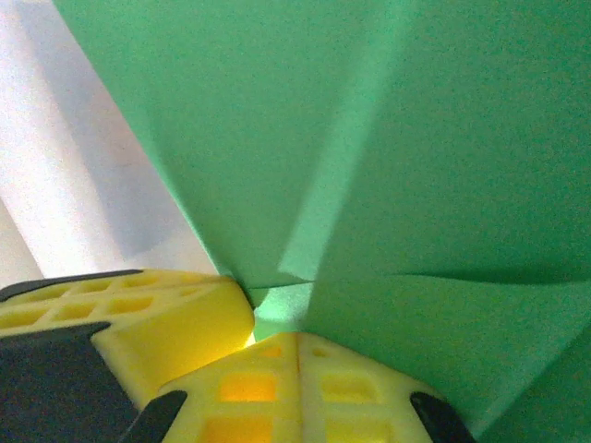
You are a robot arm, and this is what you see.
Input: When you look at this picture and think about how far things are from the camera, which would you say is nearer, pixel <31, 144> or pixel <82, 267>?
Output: Pixel <31, 144> is closer.
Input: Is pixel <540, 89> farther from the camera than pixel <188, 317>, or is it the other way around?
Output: Pixel <188, 317>, it's more distant.
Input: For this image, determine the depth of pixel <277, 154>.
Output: Depth: 0.069 metres.
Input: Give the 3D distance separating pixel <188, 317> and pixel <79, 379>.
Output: They're about 0.024 metres apart.
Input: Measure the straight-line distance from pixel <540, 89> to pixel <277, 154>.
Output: It comes to 0.043 metres.
